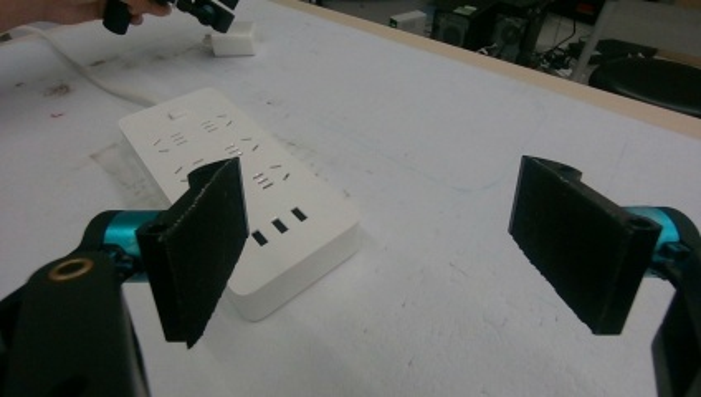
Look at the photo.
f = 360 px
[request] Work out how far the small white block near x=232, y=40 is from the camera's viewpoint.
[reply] Around 42.6 cm.
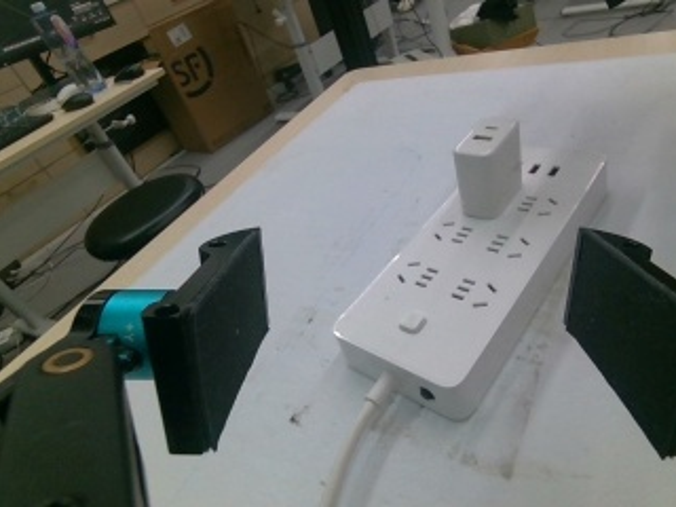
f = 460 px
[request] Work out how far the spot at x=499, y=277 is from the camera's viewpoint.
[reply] Around 25.2 cm.
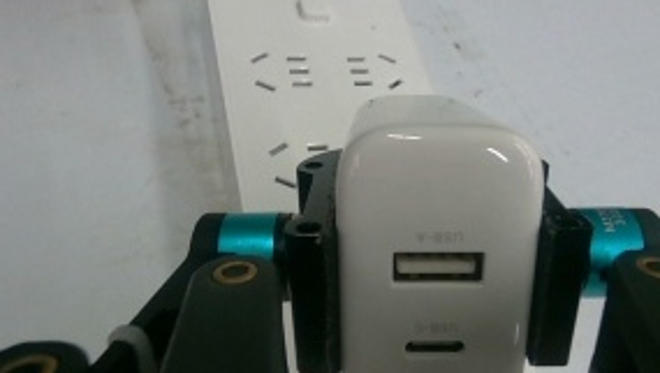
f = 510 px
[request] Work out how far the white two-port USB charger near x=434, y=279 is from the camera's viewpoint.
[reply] Around 8.1 cm.
